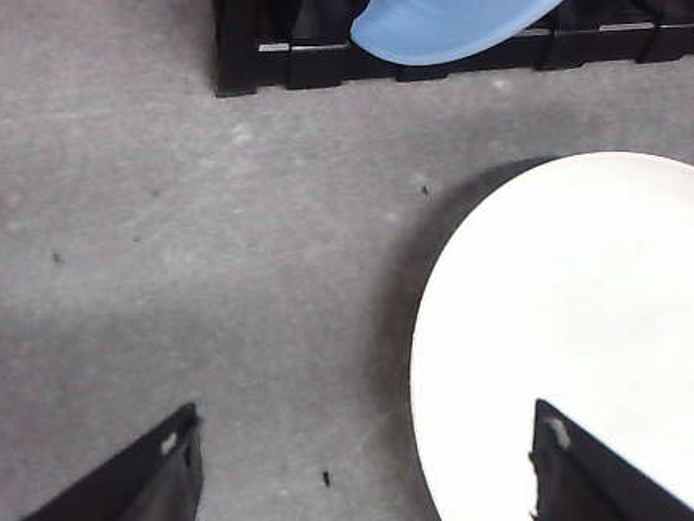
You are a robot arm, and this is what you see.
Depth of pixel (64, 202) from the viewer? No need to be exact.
28 cm
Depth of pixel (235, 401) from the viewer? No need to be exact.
26 cm
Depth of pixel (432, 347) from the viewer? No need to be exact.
27 cm
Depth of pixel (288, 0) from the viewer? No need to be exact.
30 cm
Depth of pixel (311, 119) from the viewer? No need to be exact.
31 cm
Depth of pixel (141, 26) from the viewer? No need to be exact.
31 cm
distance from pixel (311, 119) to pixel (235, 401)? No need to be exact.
12 cm
